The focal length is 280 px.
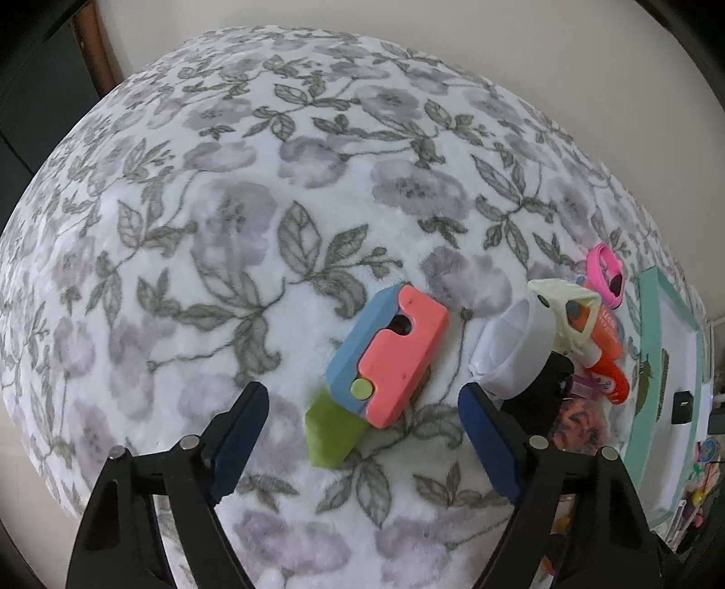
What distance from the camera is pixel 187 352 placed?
140 mm

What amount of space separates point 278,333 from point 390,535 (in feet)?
0.450

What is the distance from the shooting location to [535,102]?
256 mm

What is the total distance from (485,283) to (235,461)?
0.561ft

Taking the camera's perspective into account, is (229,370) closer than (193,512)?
No

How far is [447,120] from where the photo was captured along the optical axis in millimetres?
217

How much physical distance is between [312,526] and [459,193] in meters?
0.246

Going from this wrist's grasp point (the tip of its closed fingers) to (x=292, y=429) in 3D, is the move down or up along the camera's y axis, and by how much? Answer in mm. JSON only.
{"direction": "down", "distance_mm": 28}

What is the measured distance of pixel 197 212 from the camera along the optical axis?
0.533ft

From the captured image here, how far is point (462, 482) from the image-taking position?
0.451 ft

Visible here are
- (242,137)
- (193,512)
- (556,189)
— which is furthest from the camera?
(556,189)

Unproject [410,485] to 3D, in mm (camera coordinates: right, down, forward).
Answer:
(28, 99, 135)

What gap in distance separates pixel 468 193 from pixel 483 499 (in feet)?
0.718

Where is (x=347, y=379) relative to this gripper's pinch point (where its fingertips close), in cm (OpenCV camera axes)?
(-0.6, -0.2, 0.0)

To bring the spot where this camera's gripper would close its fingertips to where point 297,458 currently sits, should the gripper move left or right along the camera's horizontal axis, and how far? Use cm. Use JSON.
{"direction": "left", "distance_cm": 3.4}

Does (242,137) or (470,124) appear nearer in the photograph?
(242,137)

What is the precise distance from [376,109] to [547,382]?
25.7 centimetres

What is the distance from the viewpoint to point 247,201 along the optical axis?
168 millimetres

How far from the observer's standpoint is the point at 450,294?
0.548 feet

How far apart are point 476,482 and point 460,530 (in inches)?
1.42

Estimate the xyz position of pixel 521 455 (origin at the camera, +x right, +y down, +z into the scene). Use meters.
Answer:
(0.047, 0.042, 0.064)

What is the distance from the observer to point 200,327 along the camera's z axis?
145mm

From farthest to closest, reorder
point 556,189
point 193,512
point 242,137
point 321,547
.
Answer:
point 556,189 → point 242,137 → point 321,547 → point 193,512

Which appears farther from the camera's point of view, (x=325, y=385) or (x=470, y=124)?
(x=470, y=124)

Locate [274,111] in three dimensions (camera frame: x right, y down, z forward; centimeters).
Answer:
(-8.0, -18.3, 19.8)

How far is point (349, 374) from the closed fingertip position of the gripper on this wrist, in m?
0.007

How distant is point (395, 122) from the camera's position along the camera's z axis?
0.207 metres
